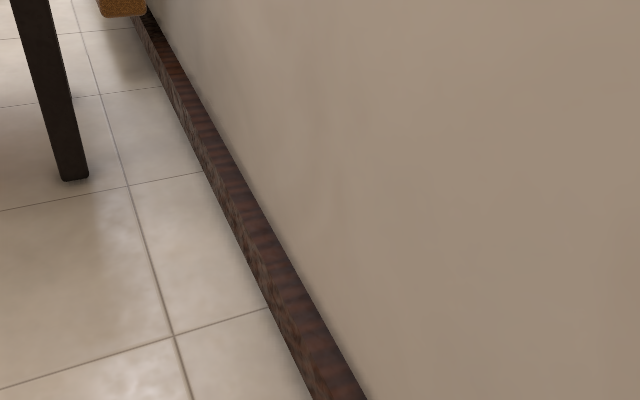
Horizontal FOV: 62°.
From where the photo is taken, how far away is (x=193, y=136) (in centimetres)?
149.9

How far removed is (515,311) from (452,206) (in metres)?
0.120

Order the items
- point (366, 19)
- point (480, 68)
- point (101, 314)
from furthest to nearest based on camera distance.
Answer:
point (101, 314), point (366, 19), point (480, 68)

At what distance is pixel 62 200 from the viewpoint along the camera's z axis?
1.338 metres

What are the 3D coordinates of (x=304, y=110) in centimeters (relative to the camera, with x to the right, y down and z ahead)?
(-2.5, -14.3, 85.5)

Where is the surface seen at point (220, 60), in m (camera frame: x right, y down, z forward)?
(-0.233, -0.327, 1.254)

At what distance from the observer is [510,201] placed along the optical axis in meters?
0.471

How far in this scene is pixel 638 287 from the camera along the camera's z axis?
1.225 ft

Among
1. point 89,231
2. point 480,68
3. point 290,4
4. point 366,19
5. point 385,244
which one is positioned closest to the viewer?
point 480,68

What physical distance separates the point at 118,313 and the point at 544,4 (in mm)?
983

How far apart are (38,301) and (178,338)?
308 mm

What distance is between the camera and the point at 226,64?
121.4 centimetres

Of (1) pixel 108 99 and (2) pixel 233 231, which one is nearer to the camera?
(2) pixel 233 231

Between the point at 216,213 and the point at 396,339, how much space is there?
2.409 feet

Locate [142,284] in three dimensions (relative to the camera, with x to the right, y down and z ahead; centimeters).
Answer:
(-38.4, 18.3, 115.7)

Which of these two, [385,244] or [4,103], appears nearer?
[385,244]

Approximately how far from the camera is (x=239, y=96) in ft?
3.853

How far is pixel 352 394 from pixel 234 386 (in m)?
0.242

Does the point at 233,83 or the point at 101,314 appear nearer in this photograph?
the point at 101,314

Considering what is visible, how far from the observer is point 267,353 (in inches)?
41.45

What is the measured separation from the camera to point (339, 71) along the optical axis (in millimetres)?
715

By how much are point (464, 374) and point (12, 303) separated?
36.65 inches

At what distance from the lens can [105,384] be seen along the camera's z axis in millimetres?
975
